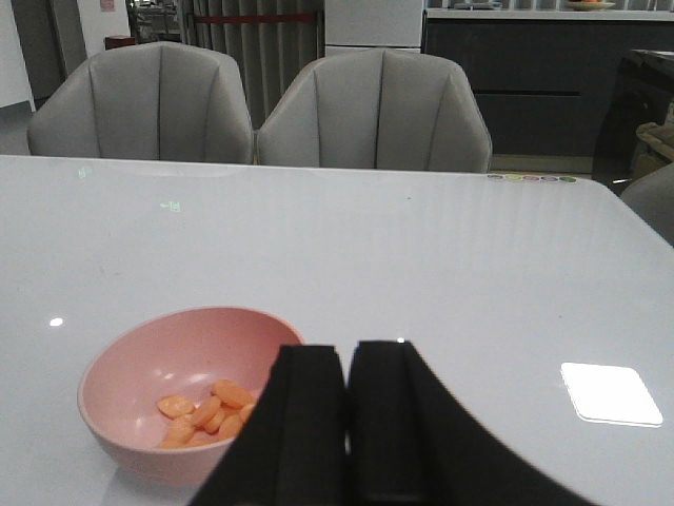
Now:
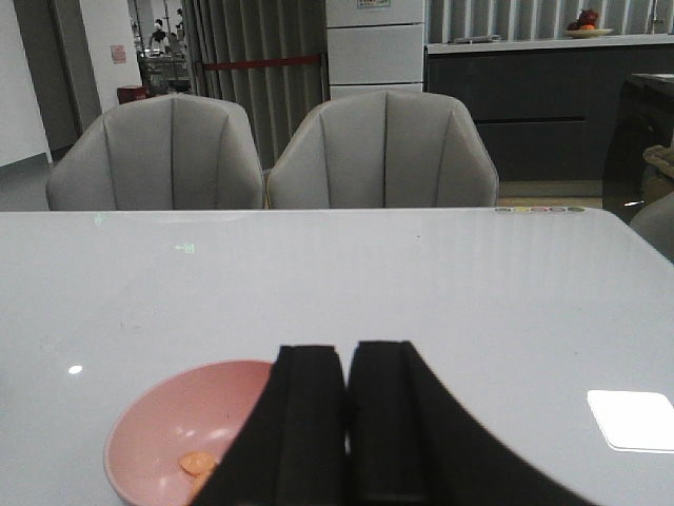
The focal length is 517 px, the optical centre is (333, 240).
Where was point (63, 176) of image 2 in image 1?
[45, 122]
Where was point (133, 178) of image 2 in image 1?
[118, 127]
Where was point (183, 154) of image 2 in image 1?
[171, 104]
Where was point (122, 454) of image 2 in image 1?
[97, 394]
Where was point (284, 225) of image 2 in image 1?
[273, 180]
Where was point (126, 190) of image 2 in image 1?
[111, 139]
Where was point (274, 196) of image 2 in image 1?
[263, 152]
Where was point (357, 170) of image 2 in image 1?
[349, 130]
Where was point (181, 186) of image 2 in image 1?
[168, 136]
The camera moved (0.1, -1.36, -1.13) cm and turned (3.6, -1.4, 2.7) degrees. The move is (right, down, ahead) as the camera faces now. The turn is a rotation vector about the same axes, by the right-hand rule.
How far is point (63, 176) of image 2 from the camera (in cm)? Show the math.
In image 1: (45, 122)
Lens distortion: small
Corrected for the turn = (45, 122) rotated by (-3.6, 1.4, -2.7) degrees = (60, 170)
Parallax in y = 170 − 176 = -6 px, too small to triangulate
Depth ≈ 114.5 cm
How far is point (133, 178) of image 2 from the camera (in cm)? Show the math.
In image 1: (118, 127)
Lens distortion: small
Corrected for the turn = (118, 127) rotated by (-3.6, 1.4, -2.7) degrees = (131, 171)
Parallax in y = 171 − 178 = -7 px, too small to triangulate
Depth ≈ 122.2 cm
